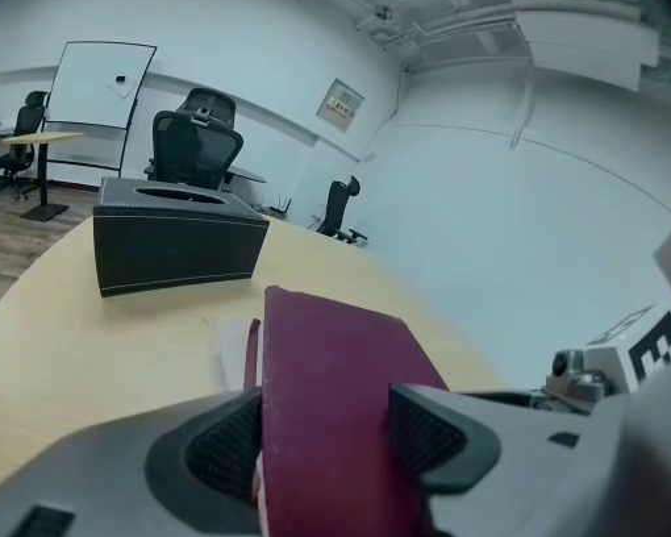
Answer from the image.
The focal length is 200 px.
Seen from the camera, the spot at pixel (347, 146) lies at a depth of 2450 mm.
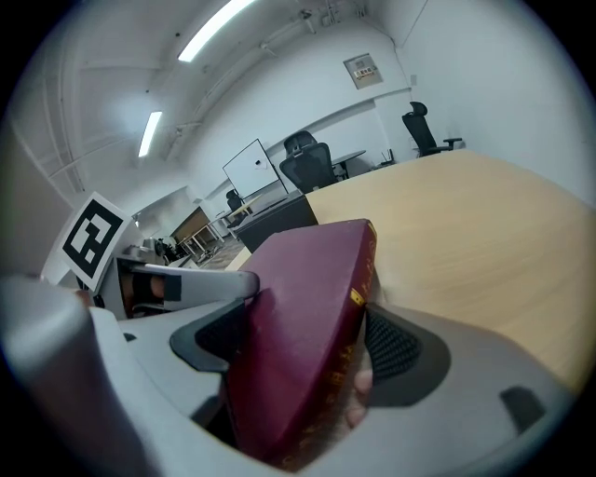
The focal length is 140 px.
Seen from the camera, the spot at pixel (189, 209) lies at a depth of 3943 mm.
